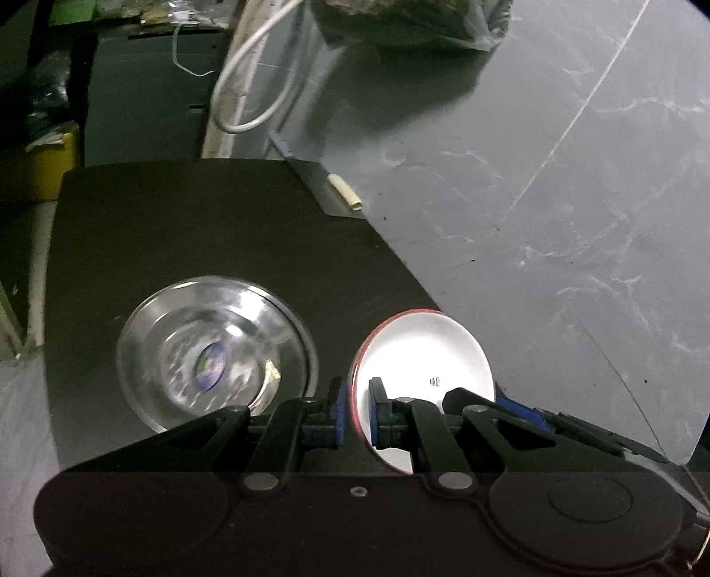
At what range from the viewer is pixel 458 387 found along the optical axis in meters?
0.171

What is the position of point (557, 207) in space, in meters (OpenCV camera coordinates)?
(0.223, -0.108, 0.317)

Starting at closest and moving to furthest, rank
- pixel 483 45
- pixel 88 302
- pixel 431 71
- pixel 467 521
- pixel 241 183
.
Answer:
pixel 467 521
pixel 88 302
pixel 483 45
pixel 431 71
pixel 241 183

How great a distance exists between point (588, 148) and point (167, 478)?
0.413 meters

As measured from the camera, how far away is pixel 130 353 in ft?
0.695

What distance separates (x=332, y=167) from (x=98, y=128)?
83.7cm

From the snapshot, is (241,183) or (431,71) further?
(241,183)

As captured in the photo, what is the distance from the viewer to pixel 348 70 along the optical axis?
503mm

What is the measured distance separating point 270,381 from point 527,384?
1.042 feet

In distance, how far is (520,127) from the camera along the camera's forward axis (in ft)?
1.057

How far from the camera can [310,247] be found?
43.8cm

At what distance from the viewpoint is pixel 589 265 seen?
0.301 m

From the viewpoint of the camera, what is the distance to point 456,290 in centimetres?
44.6

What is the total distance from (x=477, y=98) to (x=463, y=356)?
1.150 feet

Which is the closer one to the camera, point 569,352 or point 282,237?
point 569,352

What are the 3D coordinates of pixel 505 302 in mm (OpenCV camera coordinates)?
(186, -2, 394)

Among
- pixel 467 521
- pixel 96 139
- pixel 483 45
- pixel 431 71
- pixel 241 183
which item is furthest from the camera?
pixel 96 139

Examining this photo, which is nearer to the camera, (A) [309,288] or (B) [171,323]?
(B) [171,323]

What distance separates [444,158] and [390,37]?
0.187 meters

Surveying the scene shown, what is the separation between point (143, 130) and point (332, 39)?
0.809 m

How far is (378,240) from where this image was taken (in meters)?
0.521

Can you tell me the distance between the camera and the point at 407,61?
41.1 centimetres

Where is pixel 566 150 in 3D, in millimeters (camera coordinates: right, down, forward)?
(230, -171, 289)
